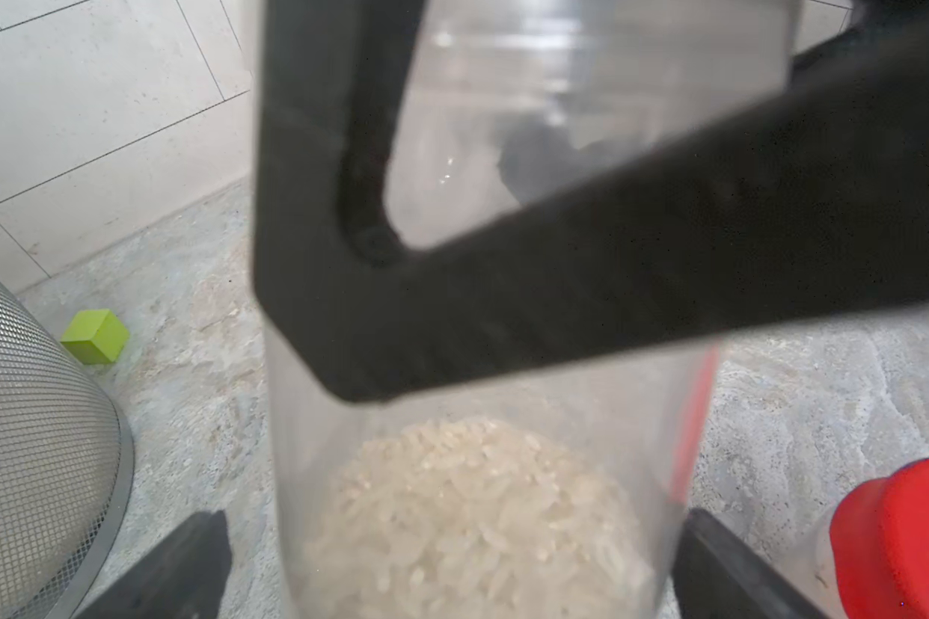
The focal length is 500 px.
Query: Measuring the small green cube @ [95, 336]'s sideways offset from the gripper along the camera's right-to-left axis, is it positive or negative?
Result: positive
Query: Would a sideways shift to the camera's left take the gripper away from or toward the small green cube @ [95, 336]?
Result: toward
